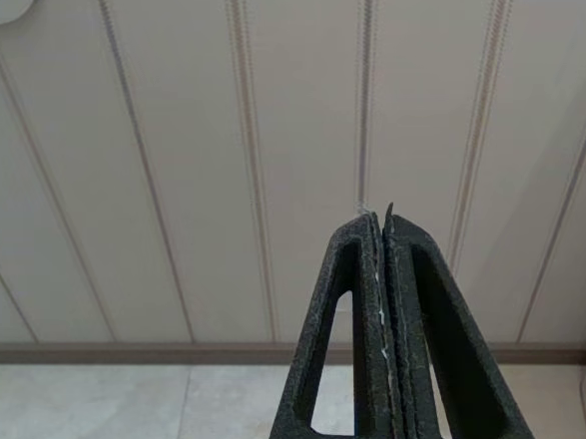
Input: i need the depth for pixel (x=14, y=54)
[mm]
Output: roughly 669 mm
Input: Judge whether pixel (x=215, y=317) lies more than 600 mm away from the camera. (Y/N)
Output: Y
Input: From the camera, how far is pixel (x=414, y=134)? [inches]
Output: roughly 28.1 in
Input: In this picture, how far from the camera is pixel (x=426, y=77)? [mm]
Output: roughly 665 mm
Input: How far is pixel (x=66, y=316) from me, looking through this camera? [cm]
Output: roughly 95.4 cm
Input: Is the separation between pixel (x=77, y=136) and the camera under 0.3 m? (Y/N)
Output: N
